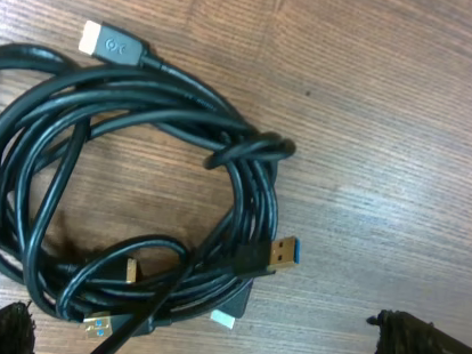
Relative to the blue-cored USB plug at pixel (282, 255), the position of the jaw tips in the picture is lower.
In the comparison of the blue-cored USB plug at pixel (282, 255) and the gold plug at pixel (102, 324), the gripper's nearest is the blue-cored USB plug.
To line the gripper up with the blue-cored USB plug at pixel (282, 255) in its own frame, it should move 3.0cm to the right and 2.1cm down.
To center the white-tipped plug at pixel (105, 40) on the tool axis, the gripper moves 4.5cm to the left and 6.3cm up.
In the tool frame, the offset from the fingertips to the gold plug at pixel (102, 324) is 5.3cm to the left, 6.1cm down and 6.1cm forward.
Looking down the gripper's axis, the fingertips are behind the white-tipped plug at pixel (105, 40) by 9.8cm.
